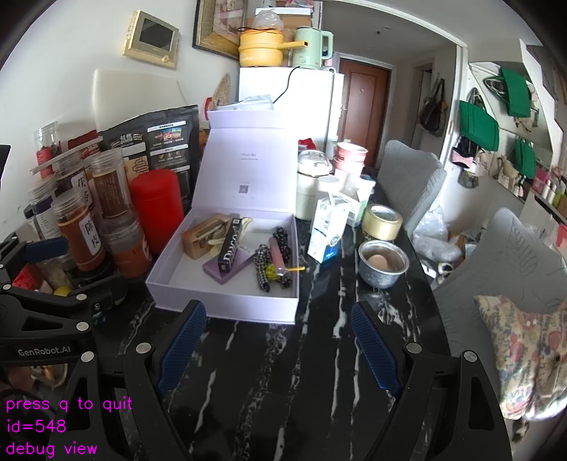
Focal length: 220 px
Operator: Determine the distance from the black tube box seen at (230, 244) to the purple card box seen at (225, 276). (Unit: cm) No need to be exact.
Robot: 6 cm
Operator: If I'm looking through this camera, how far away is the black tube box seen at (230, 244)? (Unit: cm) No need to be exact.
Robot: 37 cm
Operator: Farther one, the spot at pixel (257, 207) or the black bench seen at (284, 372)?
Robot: the spot at pixel (257, 207)
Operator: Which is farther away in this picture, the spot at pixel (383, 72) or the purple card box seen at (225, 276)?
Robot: the spot at pixel (383, 72)
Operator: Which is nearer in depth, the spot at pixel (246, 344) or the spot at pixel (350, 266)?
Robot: the spot at pixel (246, 344)
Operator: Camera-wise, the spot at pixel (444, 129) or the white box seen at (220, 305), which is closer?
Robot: the white box seen at (220, 305)
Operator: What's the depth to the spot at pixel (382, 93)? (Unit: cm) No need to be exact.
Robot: 281 cm
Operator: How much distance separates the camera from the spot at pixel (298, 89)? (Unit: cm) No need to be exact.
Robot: 84 cm
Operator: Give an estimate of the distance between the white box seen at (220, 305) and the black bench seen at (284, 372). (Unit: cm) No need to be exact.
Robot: 13 cm
